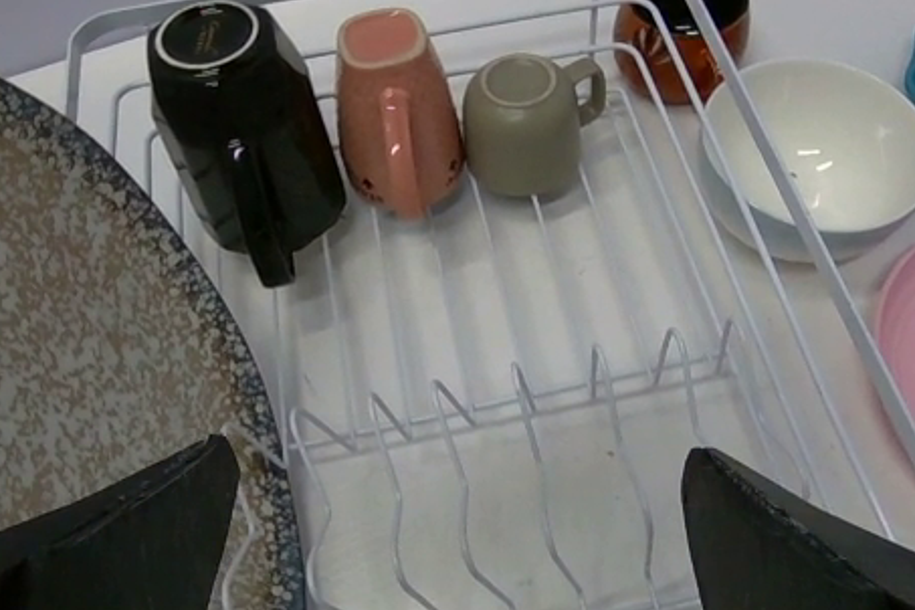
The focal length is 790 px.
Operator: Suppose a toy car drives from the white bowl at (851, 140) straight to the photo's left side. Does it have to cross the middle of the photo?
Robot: yes
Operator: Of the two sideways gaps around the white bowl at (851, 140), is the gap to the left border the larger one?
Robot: yes
